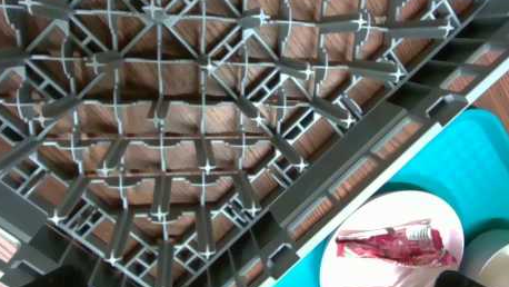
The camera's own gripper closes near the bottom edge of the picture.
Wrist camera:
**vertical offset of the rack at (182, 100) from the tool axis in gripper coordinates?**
Down: 29mm

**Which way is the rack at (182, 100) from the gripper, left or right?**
Left

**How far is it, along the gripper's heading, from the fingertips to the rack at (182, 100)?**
252mm

